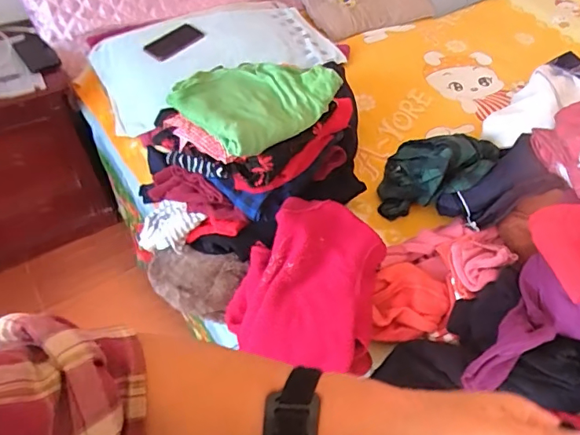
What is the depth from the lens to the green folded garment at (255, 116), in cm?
91.0
